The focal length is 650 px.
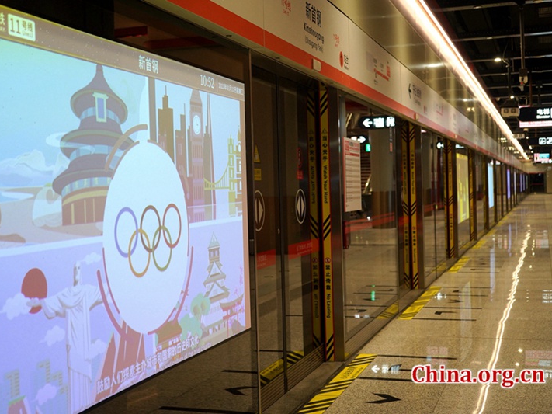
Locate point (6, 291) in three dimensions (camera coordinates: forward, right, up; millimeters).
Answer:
(1828, -764, -240)

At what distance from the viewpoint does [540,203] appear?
40456 millimetres

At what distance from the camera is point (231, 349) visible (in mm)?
4034

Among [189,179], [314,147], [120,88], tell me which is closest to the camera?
[120,88]

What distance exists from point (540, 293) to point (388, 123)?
2799 millimetres

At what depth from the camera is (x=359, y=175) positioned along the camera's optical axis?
18.9 feet

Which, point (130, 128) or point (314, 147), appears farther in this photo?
point (314, 147)

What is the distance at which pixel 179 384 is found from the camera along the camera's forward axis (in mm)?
3280

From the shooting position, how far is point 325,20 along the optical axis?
15.1 feet

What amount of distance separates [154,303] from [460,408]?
85.5 inches

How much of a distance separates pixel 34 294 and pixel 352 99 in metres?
4.10

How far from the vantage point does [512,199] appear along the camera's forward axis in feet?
108

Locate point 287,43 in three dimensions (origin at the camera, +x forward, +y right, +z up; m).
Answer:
(3.87, 0.07, 0.97)

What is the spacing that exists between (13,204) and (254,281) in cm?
185

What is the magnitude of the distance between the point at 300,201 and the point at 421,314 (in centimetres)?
268

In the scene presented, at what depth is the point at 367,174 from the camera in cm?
651

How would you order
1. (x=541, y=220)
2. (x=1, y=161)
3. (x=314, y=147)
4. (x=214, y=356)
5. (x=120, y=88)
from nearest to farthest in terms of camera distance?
1. (x=1, y=161)
2. (x=120, y=88)
3. (x=214, y=356)
4. (x=314, y=147)
5. (x=541, y=220)

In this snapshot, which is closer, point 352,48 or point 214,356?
point 214,356

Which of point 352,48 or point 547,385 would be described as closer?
point 547,385

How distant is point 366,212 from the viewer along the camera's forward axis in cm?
655

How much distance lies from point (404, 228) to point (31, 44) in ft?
21.8

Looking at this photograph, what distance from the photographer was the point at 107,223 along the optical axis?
232 cm

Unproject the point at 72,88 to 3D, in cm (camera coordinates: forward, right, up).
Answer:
(215, -68, 40)
